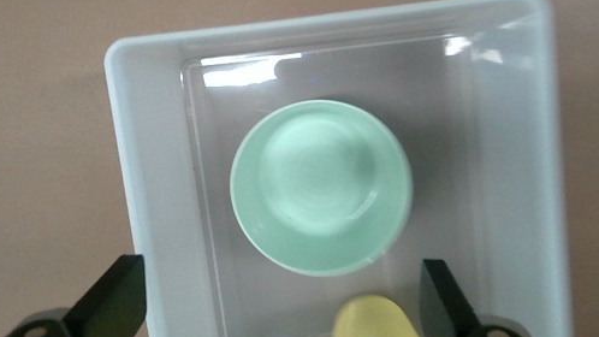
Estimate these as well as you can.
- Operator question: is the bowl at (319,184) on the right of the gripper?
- Yes.
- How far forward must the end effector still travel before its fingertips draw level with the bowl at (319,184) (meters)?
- 0.192 meters.
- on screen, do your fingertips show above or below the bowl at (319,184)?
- Below.
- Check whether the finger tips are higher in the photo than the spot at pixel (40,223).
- No.
